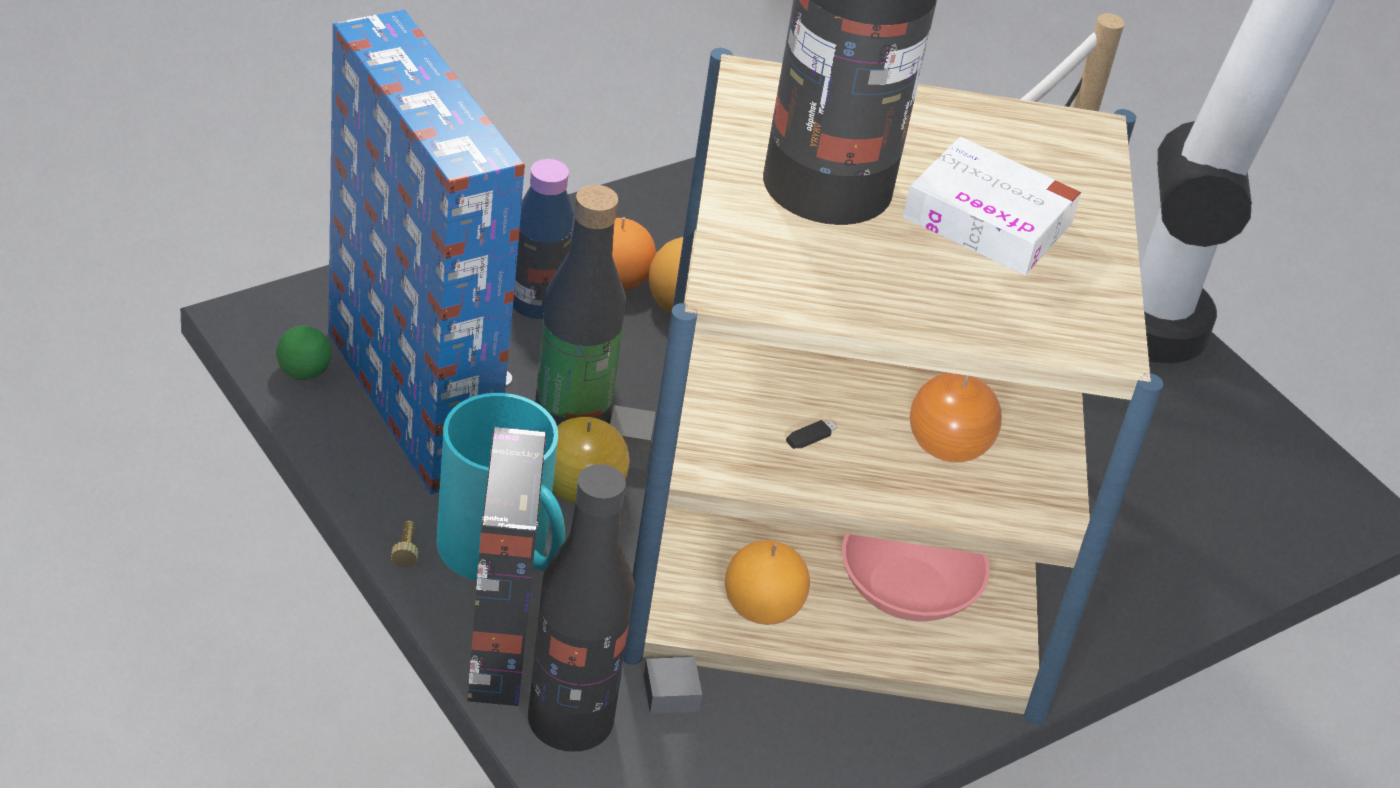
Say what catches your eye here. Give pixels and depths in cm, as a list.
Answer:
- box [992, 205]: 146.1 cm
- block [635, 433]: 172.8 cm

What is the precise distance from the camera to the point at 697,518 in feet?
5.546

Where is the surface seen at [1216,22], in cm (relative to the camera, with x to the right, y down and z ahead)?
(82.0, -59.0, 357.4)

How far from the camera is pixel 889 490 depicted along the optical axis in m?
1.516

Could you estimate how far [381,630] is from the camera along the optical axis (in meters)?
2.435

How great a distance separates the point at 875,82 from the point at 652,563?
36.4 cm

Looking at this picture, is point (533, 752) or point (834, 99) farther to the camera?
point (533, 752)

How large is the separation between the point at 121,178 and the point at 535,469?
1.640 metres

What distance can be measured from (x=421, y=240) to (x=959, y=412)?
39.3 cm

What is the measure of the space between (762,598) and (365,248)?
1.314ft

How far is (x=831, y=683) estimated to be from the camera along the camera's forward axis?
1.606m

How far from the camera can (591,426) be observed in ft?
5.527

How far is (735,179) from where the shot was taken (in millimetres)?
1494

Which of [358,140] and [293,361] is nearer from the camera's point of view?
[358,140]

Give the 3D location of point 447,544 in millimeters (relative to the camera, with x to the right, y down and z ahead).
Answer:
(-183, 109, 1634)

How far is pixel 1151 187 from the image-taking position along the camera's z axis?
3219 mm

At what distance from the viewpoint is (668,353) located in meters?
1.405

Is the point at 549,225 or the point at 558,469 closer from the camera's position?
the point at 558,469
